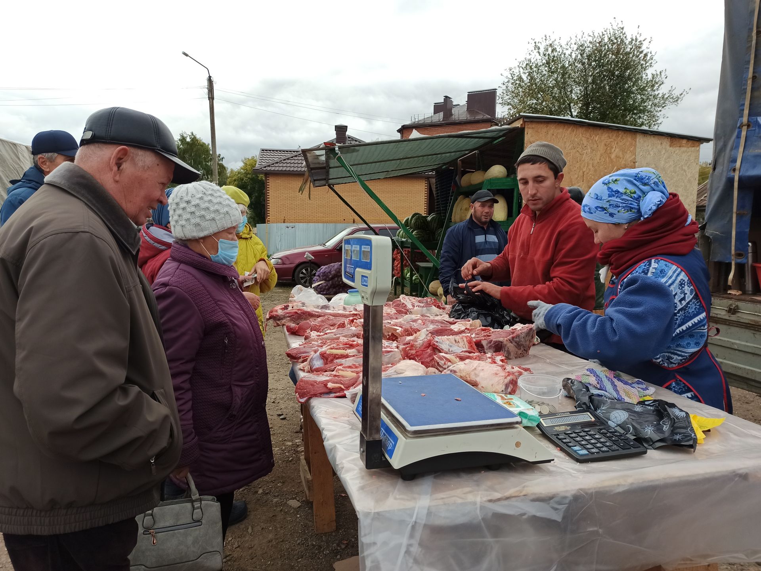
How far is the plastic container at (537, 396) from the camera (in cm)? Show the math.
Endpoints: (518, 391), (561, 391)
Real span: about 18.6 cm
Span in the image = 561 - 518 = 43 px
Focal length: about 470 px
Distance = focal length * real span / span in the image = 470 * 18.6 / 43 = 203.3 cm
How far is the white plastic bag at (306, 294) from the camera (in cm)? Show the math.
Endpoints: (290, 295), (328, 302)
Real span: about 34.9 cm
Span in the image = sqrt((328 - 290)^2 + (302 - 295)^2) = 39 px
Distance = focal length * real span / span in the image = 470 * 34.9 / 39 = 420.6 cm
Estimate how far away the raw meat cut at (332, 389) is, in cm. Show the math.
Endpoints: (296, 383), (361, 383)
Real span: about 28.8 cm
Span in the image = 361 - 296 = 65 px
Distance = focal length * real span / span in the image = 470 * 28.8 / 65 = 208.2 cm
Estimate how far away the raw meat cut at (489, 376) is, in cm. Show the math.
Endpoints: (443, 371), (517, 381)
Real span: about 32.9 cm
Span in the image = sqrt((517 - 443)^2 + (381 - 371)^2) = 75 px
Distance = focal length * real span / span in the image = 470 * 32.9 / 75 = 206.2 cm
